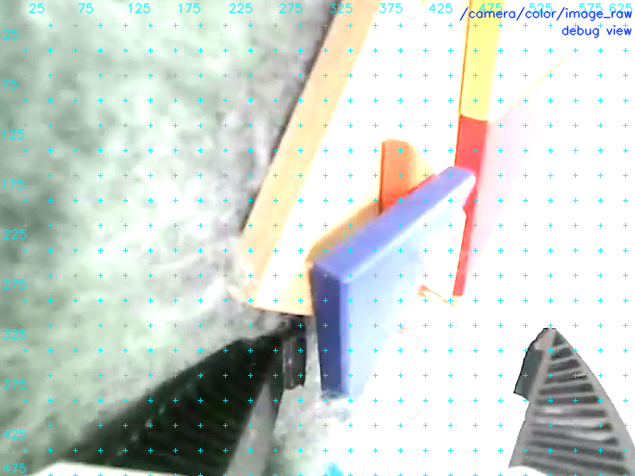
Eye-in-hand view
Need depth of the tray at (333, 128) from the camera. About 8.5 cm
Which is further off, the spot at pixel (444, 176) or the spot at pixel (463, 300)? The spot at pixel (463, 300)
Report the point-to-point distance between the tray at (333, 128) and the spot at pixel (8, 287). About 5.3 cm
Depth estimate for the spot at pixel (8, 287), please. About 6.1 cm
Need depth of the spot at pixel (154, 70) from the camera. About 6.5 cm
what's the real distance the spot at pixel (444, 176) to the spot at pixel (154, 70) About 7.2 cm
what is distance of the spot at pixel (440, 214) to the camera About 10.8 cm
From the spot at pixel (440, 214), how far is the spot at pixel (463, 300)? About 8.5 cm
